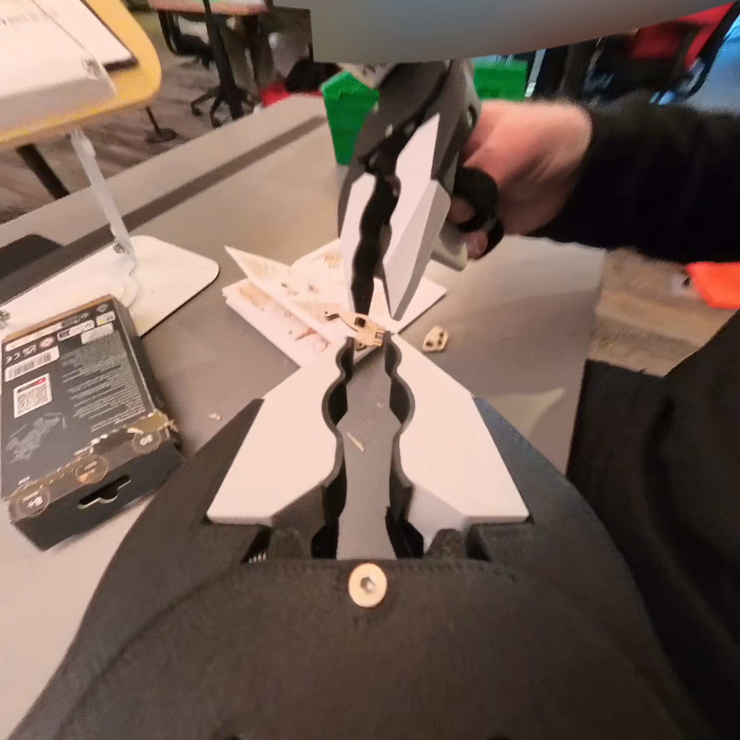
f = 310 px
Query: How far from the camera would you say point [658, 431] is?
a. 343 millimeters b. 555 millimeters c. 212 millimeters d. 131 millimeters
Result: c
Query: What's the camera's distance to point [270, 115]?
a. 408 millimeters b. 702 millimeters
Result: b
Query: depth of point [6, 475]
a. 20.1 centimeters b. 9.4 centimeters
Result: a
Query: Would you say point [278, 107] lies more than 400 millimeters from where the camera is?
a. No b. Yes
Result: b
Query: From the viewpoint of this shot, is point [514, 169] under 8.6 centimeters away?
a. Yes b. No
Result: b
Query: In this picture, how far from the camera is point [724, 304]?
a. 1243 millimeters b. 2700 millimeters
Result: a
